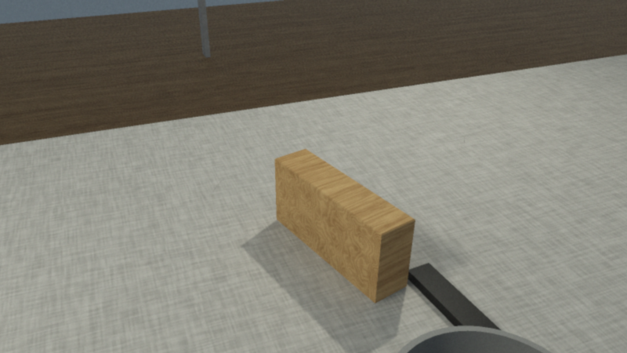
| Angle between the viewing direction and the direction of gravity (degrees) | 60 |
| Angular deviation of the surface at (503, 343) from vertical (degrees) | 0 |
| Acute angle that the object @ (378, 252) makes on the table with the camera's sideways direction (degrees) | 54 |
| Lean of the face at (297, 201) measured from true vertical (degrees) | 0 |
